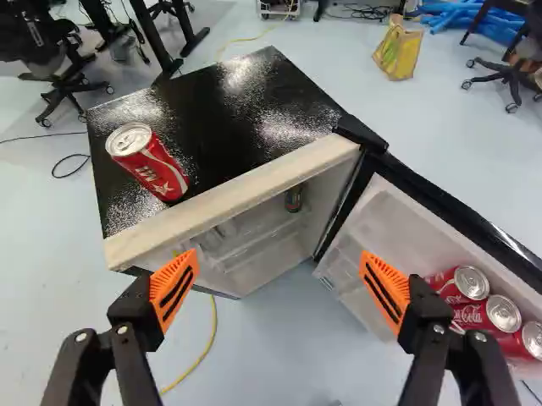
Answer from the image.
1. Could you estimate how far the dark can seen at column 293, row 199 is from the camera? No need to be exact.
Approximately 66 centimeters.
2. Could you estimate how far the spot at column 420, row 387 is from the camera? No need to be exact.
Approximately 8 centimeters.
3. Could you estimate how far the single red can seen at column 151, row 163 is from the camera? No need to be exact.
Approximately 27 centimeters.
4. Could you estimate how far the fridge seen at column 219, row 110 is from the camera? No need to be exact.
Approximately 42 centimeters.
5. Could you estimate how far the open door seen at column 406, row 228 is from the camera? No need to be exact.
Approximately 38 centimeters.
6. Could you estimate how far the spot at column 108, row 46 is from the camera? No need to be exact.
Approximately 224 centimeters.
